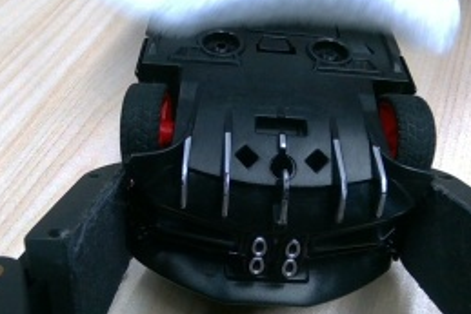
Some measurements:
[INFO] the black toy car at (279, 124) width, estimated: 0.062 metres.
